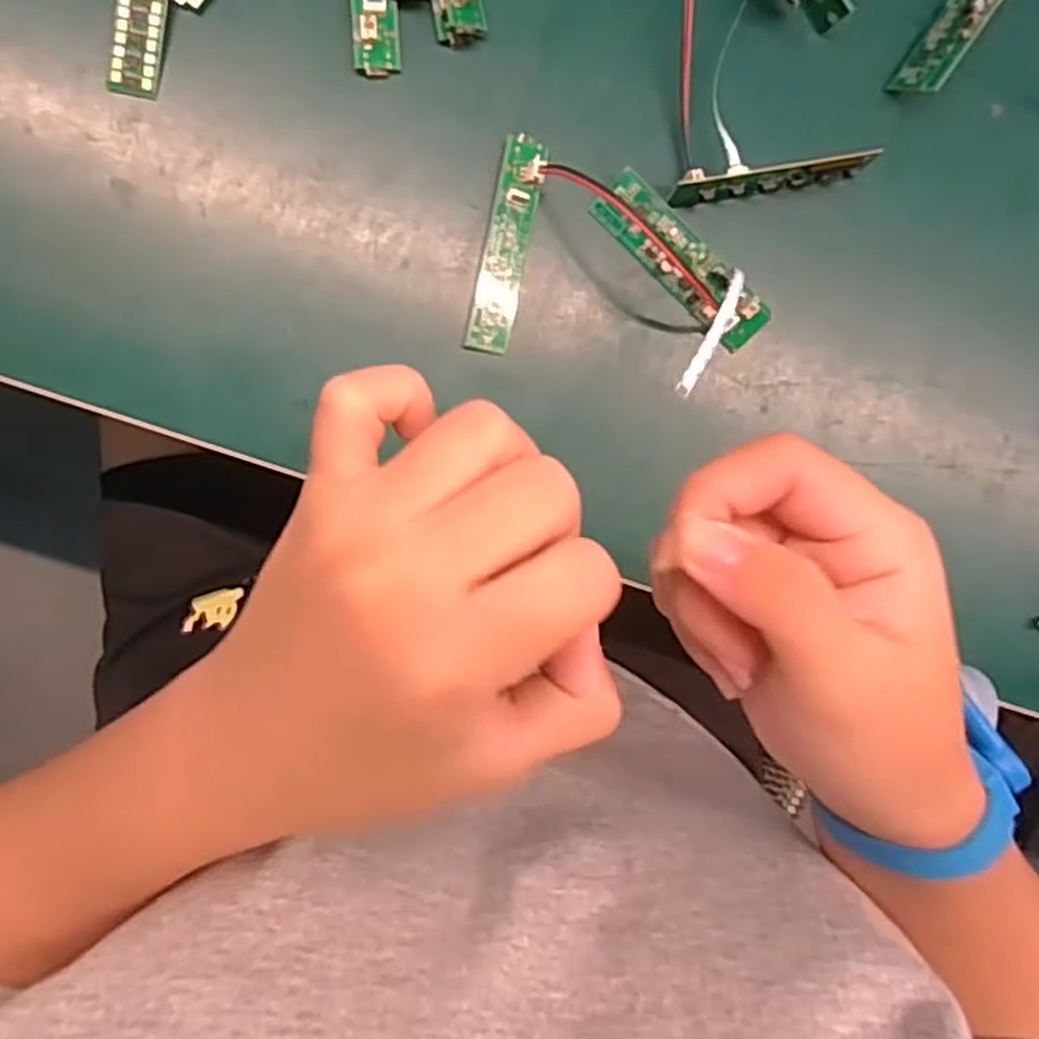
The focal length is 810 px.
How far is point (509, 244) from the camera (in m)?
0.316
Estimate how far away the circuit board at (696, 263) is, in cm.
32.7
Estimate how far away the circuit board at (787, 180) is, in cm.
32.4
